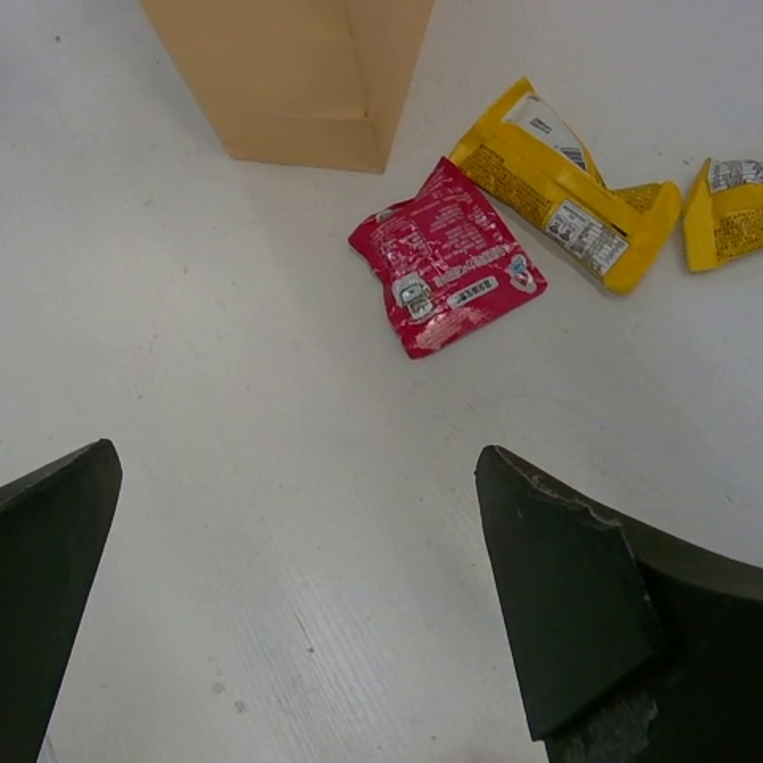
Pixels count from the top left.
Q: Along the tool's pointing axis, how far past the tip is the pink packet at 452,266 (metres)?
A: roughly 0.20m
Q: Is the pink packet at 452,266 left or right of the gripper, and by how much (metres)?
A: 0.08m to the right
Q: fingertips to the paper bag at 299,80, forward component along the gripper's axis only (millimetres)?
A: roughly 270mm
